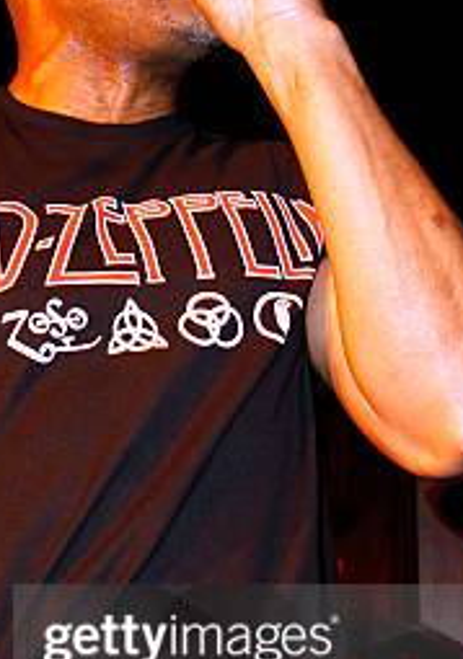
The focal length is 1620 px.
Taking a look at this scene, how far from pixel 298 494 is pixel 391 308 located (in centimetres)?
17

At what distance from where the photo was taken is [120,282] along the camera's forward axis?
50.8 inches

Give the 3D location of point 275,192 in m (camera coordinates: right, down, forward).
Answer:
(0.04, -0.12, 1.40)

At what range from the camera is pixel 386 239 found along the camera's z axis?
1217 millimetres

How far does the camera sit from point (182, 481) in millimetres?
1207

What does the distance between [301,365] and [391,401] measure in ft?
0.35

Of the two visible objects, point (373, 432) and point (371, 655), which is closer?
point (373, 432)

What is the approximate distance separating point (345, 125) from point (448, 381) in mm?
209

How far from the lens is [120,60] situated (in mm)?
1483

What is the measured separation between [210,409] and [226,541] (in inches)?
4.1

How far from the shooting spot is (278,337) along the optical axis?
1.30m

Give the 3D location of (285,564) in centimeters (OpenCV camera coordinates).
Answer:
(4, 18, 124)

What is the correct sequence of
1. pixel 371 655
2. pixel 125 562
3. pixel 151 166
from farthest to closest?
pixel 371 655
pixel 151 166
pixel 125 562

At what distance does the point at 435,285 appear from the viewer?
4.00ft

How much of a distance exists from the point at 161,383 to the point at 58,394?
8 centimetres

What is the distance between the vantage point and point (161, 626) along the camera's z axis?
119cm

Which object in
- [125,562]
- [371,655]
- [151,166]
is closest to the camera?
[125,562]

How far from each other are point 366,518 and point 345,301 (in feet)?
13.6

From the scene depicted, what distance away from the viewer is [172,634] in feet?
3.90

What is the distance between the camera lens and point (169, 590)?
119cm

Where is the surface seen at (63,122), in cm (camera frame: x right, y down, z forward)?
(-15, -18, 144)

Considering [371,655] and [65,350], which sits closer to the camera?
[65,350]
